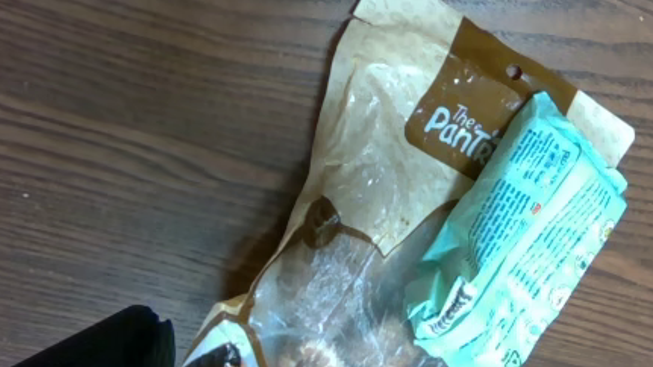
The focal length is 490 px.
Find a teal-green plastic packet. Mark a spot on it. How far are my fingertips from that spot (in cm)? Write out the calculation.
Where the fingertips would meet: at (395, 336), depth: about 9.5 cm
Teal-green plastic packet: at (531, 222), depth: about 21.4 cm
Forward = object depth - fingertip depth = 21.4 - 9.5 = 11.9 cm
Right of the fingertips: about 5.7 cm
Down from the fingertips: about -0.8 cm
Distance = sqrt(forward^2 + right^2 + down^2) = sqrt(11.9^2 + 5.7^2 + (-0.8)^2) = 13.2 cm
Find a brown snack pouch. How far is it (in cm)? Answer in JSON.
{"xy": [305, 357], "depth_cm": 22.3}
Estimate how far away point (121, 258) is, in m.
0.230
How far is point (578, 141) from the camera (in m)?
0.218
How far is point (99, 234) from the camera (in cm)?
22.6
